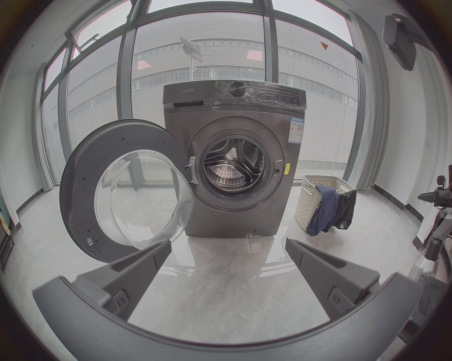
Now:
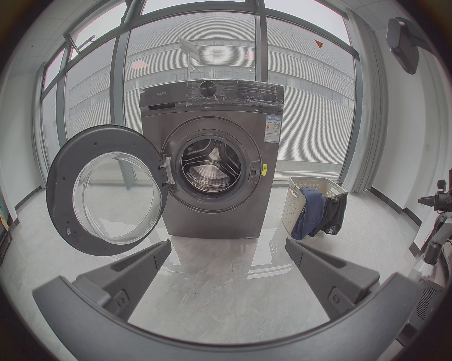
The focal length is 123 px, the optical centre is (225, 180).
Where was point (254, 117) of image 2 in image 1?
[280, 119]
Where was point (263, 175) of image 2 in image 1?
[285, 174]
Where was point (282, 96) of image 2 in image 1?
[305, 100]
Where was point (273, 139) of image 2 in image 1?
[296, 140]
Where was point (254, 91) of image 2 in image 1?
[281, 94]
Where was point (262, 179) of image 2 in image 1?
[284, 178]
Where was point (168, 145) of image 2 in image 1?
[192, 144]
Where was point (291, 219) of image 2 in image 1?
[306, 216]
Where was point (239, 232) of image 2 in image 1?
[258, 230]
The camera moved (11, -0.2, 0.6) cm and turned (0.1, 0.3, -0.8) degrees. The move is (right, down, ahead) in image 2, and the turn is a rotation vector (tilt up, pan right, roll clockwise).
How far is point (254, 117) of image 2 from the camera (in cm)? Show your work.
In image 1: (280, 119)
Lens distortion: too large to triangulate
Estimated depth ≈ 42.9 cm
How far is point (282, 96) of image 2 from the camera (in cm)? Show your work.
In image 1: (305, 100)
Lens distortion: too large to triangulate
Estimated depth ≈ 38.8 cm
